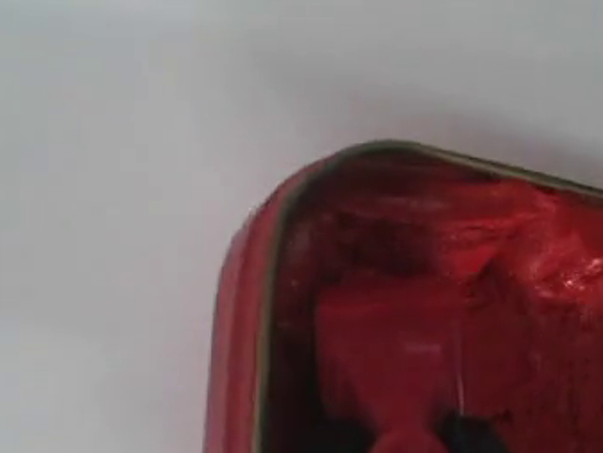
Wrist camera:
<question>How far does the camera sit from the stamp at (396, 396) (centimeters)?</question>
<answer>That's 10.8 centimeters.</answer>
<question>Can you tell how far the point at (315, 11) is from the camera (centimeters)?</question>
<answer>About 20.4 centimeters from the camera.</answer>
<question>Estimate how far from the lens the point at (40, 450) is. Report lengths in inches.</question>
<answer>7.2 inches.</answer>
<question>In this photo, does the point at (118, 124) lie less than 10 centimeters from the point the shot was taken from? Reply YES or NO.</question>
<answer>NO</answer>
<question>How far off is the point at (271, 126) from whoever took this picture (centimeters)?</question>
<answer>That's 19.9 centimeters.</answer>
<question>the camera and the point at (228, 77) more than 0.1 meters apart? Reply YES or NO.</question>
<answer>YES</answer>
